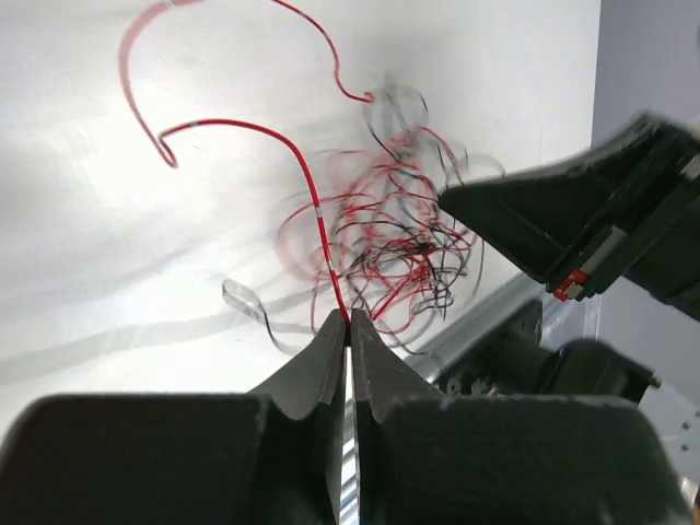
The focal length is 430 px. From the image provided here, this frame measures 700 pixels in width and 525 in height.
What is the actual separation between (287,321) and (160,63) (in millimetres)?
171

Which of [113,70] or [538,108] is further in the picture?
[538,108]

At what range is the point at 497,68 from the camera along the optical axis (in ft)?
1.218

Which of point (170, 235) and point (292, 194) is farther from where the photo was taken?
point (292, 194)

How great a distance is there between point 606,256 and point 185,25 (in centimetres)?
24.5

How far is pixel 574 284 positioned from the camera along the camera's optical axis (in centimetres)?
22.8

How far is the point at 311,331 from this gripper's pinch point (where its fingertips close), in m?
0.167

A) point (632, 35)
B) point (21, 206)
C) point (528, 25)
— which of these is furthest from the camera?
point (632, 35)

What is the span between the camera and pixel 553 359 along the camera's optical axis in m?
0.441

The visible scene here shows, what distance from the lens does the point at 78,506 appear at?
0.029 m

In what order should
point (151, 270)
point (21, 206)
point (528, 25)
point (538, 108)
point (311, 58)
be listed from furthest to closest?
point (538, 108)
point (528, 25)
point (311, 58)
point (151, 270)
point (21, 206)

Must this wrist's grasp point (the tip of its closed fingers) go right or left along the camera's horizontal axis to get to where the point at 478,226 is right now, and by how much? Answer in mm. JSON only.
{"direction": "right", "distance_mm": 86}

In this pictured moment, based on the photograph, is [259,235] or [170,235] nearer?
[170,235]

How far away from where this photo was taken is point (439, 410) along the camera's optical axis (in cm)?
3.2

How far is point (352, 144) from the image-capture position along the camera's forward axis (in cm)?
29.5

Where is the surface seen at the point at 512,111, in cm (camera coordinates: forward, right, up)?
(39.9, 16.6, 15.5)

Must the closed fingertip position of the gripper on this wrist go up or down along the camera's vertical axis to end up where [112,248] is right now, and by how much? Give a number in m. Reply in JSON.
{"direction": "up", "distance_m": 0.030}

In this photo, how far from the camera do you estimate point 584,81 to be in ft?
1.571

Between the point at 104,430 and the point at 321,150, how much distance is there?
0.869 ft

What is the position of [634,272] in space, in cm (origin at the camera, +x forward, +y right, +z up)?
(21.2, 15.2, 0.0)

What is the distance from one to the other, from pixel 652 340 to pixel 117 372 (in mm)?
756

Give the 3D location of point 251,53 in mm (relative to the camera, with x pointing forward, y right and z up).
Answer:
(237, -50, 124)

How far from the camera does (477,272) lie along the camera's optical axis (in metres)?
0.435

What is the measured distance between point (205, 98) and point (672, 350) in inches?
29.57

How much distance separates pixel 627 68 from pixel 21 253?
2.225ft

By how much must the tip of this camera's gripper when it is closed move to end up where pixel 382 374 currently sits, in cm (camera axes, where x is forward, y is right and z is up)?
(-6.3, 1.0, -0.4)

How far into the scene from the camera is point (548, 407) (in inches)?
1.24
